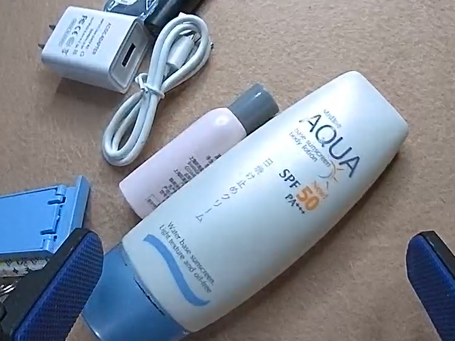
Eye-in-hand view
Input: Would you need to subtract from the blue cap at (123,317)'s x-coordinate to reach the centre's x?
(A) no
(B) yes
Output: A
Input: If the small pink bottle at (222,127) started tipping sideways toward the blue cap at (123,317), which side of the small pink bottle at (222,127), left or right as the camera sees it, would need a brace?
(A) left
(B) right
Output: A
